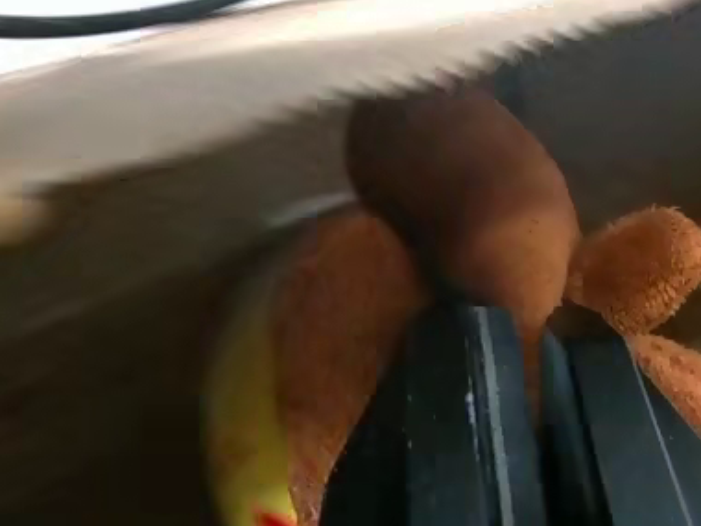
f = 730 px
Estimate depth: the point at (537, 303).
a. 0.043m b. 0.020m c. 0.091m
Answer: c.
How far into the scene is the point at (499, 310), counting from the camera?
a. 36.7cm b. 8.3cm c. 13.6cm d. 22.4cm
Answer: b.
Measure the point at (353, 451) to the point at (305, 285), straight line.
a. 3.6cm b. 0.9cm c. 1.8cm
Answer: a.
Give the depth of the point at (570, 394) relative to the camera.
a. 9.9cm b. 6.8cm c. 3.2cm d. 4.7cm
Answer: b.
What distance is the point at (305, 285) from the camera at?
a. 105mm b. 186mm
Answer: a.
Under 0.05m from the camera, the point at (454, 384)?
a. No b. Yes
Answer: a.
